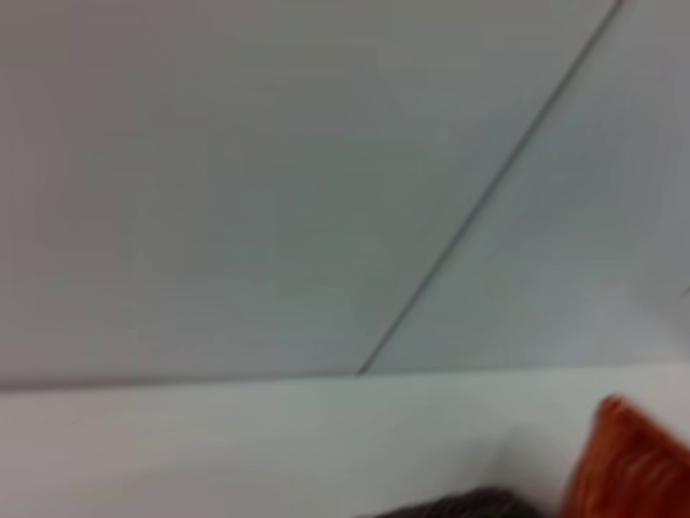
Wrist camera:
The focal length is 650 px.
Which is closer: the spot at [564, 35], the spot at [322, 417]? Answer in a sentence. From the camera's viewpoint, the closer of the spot at [564, 35] and the spot at [322, 417] is the spot at [564, 35].
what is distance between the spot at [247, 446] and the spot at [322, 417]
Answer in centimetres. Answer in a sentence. A straight line from the spot at [247, 446] to the spot at [322, 417] would be 7.5 cm long.
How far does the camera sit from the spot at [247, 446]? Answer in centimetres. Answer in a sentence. The spot at [247, 446] lies at roughly 44.4 cm from the camera.
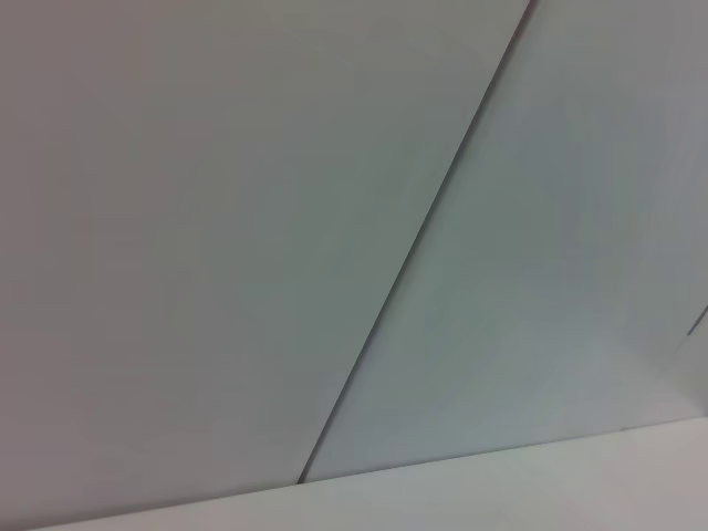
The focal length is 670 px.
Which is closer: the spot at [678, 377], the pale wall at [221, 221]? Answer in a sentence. From the camera's viewpoint, the closer of the spot at [678, 377] and the pale wall at [221, 221] is the pale wall at [221, 221].
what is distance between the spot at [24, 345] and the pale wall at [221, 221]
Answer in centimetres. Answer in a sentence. A straight line from the spot at [24, 345] to the pale wall at [221, 221] would be 9.2 cm long.
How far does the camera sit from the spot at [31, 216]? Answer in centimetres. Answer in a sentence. The spot at [31, 216] lies at roughly 24.2 cm from the camera.
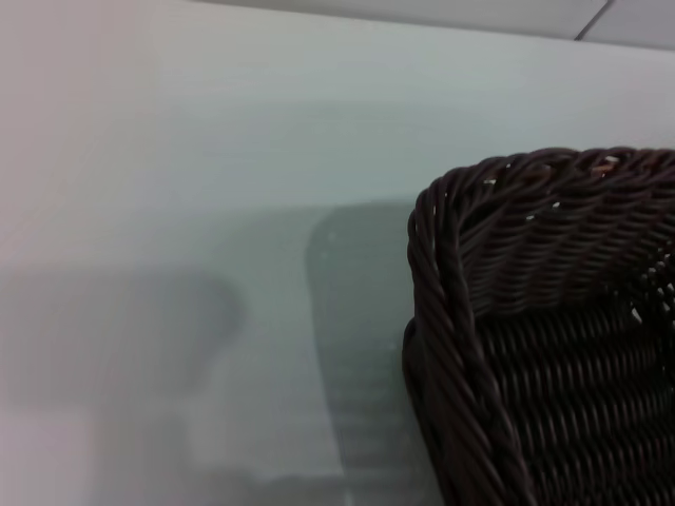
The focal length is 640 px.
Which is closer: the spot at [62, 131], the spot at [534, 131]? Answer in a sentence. From the camera's viewpoint, the closer of the spot at [62, 131] and the spot at [534, 131] is the spot at [62, 131].
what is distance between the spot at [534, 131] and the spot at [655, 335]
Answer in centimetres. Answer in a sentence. A straight line from the spot at [534, 131] to the spot at [655, 335] would be 13.9 cm long.
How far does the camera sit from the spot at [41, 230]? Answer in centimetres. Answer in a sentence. The spot at [41, 230] lies at roughly 27.7 cm from the camera.
